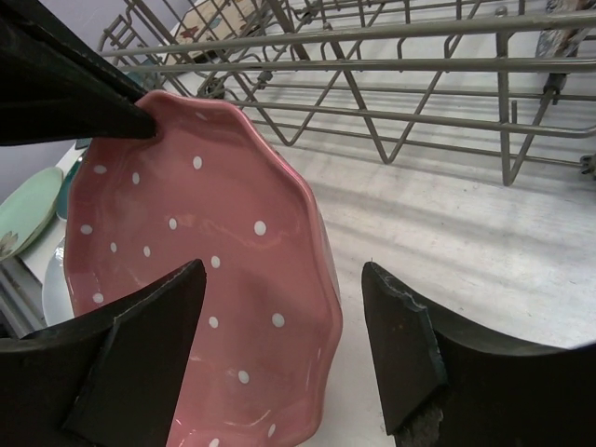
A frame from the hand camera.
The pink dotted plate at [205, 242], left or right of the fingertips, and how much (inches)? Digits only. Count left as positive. 1.6
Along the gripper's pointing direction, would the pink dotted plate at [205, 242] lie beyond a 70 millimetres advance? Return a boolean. False
